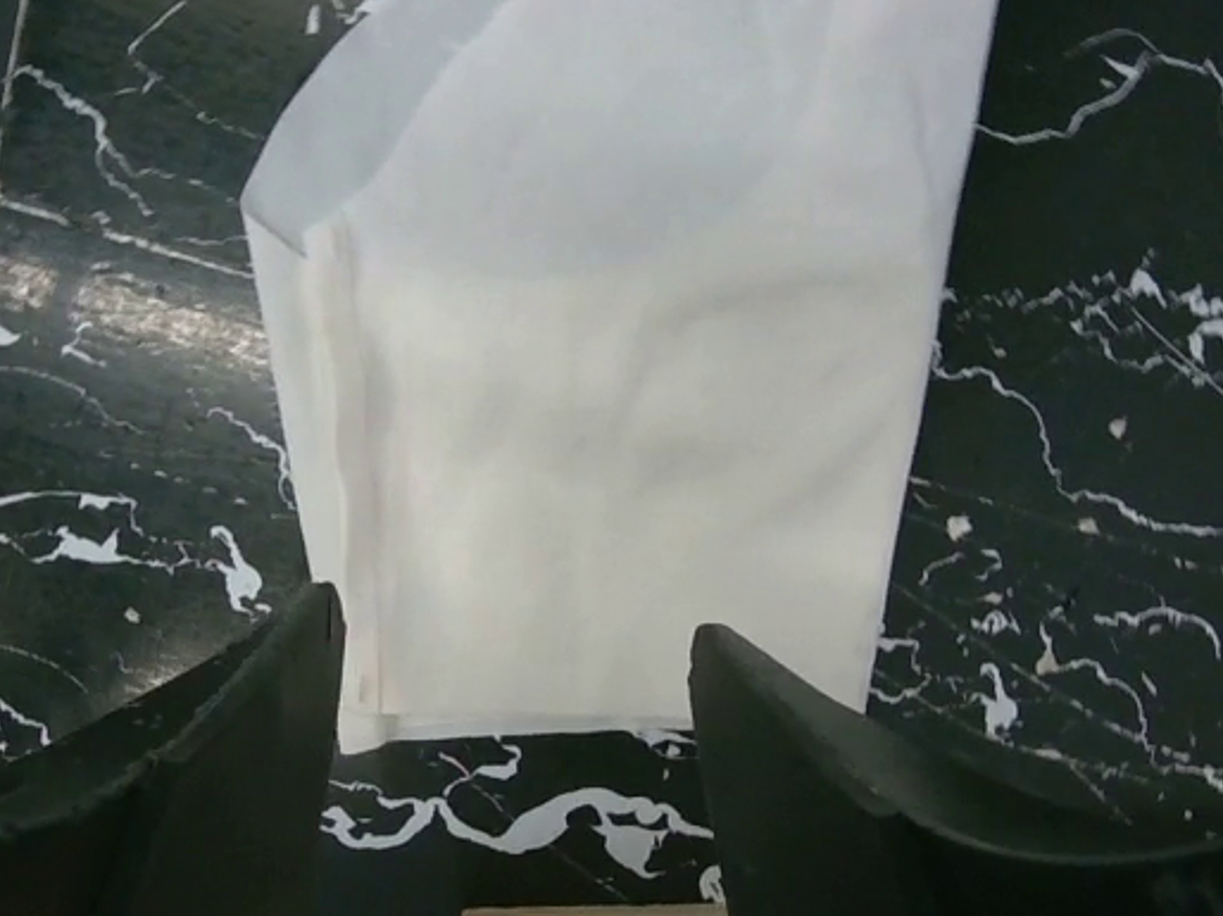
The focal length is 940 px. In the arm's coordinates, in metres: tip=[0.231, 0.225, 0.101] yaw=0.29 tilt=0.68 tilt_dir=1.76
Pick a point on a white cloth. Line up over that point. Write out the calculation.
White cloth: at (600, 215)
Where the gripper would land: (482, 530)
Error right in the picture ≈ 0.030 m
Error up in the picture ≈ 0.078 m
Picture right, in the arm's axes = (cos(yaw), sin(yaw)) = (cos(0.29), sin(0.29)) = (0.958, 0.286)
Picture up, in the arm's axes = (-sin(yaw), cos(yaw)) = (-0.286, 0.958)
Move = error right × picture right + error up × picture up = 0.030 × (0.958, 0.286) + 0.078 × (-0.286, 0.958) = (0.006, 0.083) m
New position = tip + move = (0.231, 0.225) + (0.006, 0.083) = (0.237, 0.308) m
Length of the move = √(0.006² + 0.083²) = 0.083 m
Lined up before moving (within 0.02 m)? 0.083 ≥ 0.02, so no
